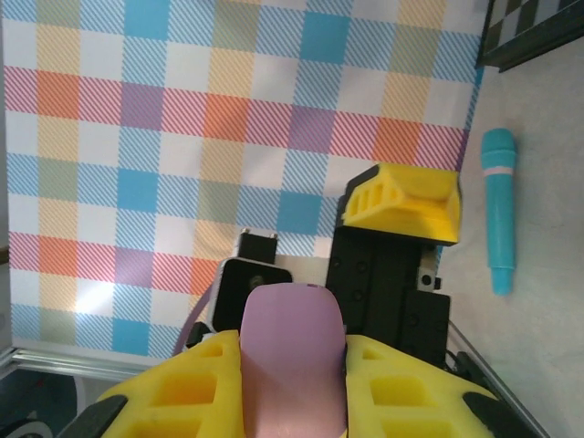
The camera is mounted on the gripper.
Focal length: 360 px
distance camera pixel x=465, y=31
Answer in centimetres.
The camera is 68.3 centimetres from pixel x=465, y=31.

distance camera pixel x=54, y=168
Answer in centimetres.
The camera is 76.2 centimetres from pixel x=54, y=168.

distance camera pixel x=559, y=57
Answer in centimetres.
The camera is 45.0 centimetres from pixel x=559, y=57.

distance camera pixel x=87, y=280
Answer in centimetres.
The camera is 81.3 centimetres from pixel x=87, y=280.

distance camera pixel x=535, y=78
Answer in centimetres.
The camera is 49.2 centimetres from pixel x=535, y=78.

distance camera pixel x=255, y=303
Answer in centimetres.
The camera is 9.0 centimetres from pixel x=255, y=303.

